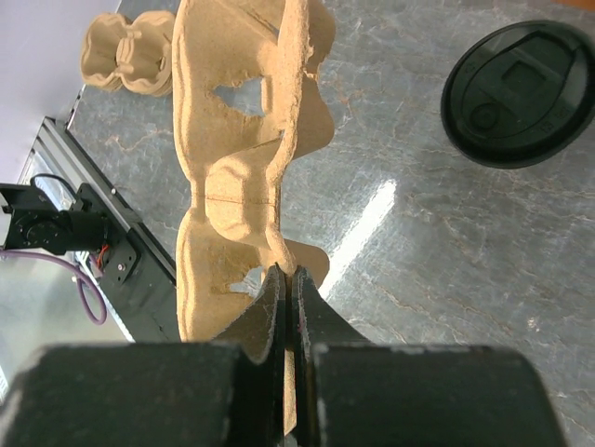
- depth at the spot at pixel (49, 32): 63.6 cm
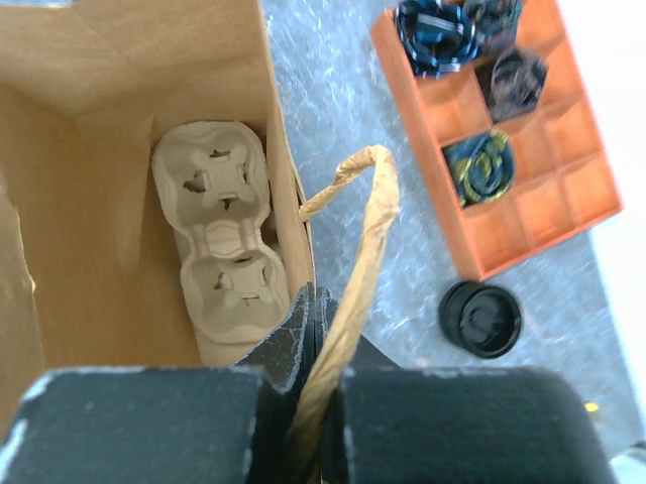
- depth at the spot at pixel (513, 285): 55.5 cm
